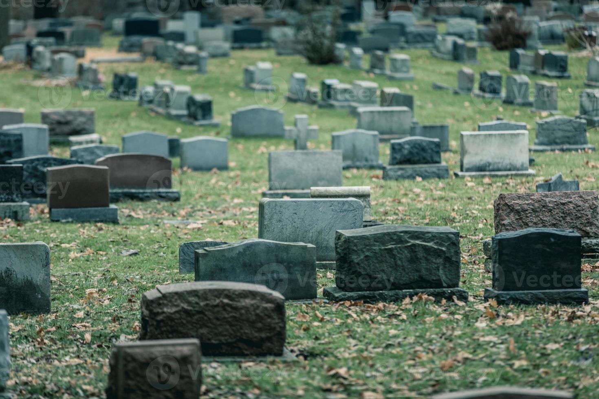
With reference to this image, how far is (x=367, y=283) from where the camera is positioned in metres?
9.36

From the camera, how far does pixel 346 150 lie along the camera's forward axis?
19688mm

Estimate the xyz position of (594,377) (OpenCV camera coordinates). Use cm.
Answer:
(234, 141, 686)

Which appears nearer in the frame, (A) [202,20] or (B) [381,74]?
(B) [381,74]

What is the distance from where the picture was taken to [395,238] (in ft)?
30.5

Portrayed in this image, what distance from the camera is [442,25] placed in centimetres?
4338

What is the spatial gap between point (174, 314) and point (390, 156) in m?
11.1

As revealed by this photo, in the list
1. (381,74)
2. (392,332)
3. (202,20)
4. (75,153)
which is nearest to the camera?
(392,332)

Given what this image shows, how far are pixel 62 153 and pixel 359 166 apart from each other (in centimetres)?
804

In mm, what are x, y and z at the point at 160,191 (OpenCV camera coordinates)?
(-2815, -169, 17500)

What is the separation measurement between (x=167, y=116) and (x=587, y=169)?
14138 mm

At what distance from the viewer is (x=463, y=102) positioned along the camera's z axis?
2719 centimetres

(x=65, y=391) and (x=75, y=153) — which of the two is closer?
(x=65, y=391)

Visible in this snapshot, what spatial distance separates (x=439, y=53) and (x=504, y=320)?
91.8ft

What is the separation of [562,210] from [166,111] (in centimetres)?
1865

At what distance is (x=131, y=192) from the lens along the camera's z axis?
17.3 meters

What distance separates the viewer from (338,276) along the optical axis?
31.2ft

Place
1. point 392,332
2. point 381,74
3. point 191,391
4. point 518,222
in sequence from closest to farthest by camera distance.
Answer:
point 191,391 → point 392,332 → point 518,222 → point 381,74

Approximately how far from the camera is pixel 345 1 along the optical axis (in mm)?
53062

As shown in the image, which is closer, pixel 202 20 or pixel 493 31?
pixel 493 31

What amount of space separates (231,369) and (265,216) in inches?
146

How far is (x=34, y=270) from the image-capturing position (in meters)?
9.64

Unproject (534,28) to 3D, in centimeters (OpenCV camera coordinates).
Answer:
(941, -686, 3472)
